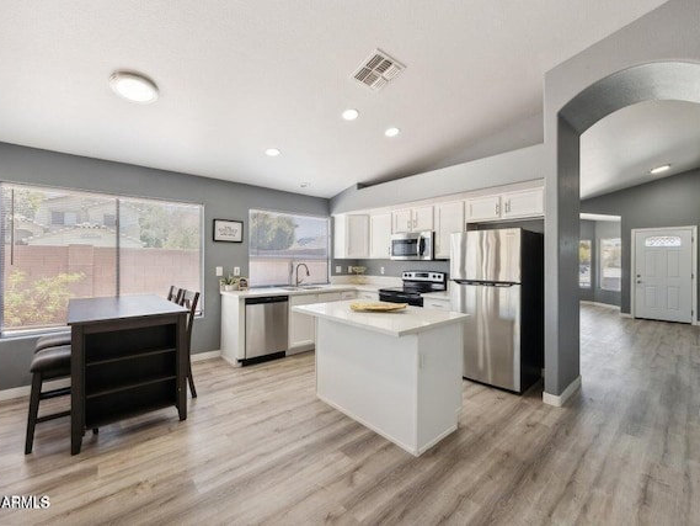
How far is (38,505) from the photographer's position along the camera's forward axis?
1733mm

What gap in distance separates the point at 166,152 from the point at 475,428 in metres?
4.01

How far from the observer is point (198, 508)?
170cm

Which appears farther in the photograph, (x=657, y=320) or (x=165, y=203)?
(x=657, y=320)

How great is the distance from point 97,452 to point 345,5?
134 inches

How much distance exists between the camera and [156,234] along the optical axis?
393 cm

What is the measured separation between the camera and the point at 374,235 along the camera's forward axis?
16.7ft

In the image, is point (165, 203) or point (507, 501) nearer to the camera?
point (507, 501)

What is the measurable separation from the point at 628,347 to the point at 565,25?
179 inches

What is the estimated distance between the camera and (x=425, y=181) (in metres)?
4.14

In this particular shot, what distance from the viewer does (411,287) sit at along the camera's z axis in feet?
15.0

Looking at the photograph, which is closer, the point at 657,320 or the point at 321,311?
the point at 321,311

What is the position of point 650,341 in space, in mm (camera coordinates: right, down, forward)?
(4782, 1255, 5006)

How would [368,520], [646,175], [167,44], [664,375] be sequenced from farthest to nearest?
[646,175] → [664,375] → [167,44] → [368,520]

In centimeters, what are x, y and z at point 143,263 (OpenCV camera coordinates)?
(-246, 0, 386)

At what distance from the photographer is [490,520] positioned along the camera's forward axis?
1.60m

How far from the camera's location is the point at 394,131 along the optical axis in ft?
12.0

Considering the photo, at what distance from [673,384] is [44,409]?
6041 millimetres

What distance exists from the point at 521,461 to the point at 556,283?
1549 mm

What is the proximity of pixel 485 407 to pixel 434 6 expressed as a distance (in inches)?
125

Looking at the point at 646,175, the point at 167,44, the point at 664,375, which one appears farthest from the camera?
the point at 646,175

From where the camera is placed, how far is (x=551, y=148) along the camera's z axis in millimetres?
2900

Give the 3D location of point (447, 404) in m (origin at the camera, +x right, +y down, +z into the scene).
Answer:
(0.73, 1.05, 2.37)
